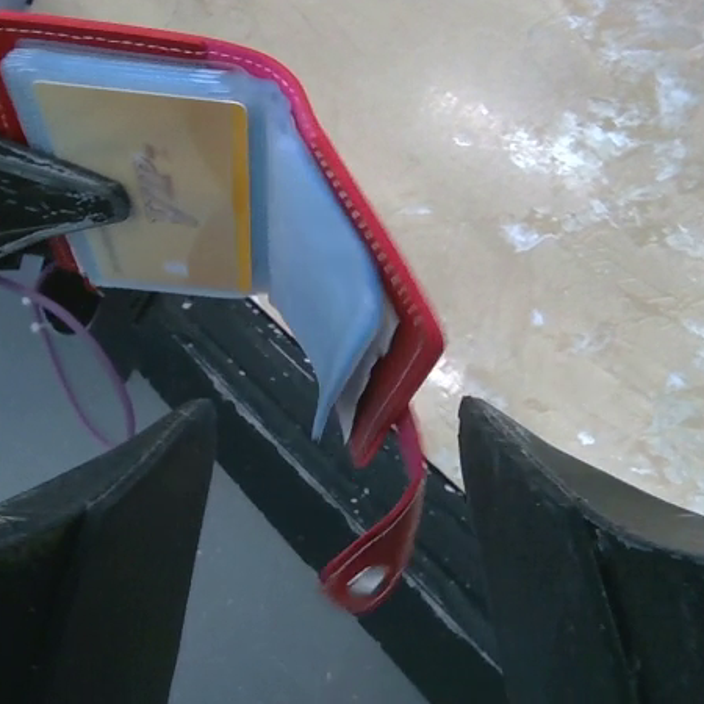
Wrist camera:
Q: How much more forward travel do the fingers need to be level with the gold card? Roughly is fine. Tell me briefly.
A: Looks like 7 centimeters.
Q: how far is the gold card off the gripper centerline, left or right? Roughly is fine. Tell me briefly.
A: Estimate: 4 centimeters to the left.
